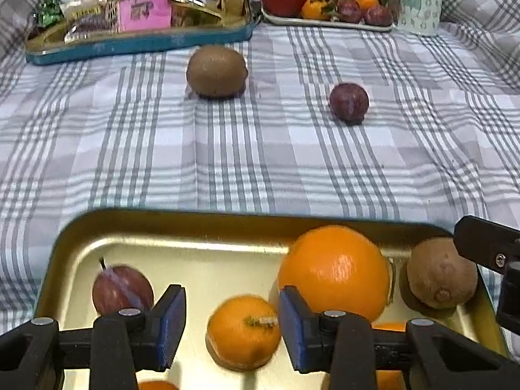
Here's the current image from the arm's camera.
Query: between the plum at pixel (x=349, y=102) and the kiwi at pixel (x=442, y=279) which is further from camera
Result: The plum.
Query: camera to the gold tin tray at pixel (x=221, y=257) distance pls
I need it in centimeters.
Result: ~28.7 centimeters.
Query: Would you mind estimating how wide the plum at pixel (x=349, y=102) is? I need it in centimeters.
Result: ~3.8 centimeters.
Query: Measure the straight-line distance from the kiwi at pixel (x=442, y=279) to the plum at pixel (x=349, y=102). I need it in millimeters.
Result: ~180 millimeters.
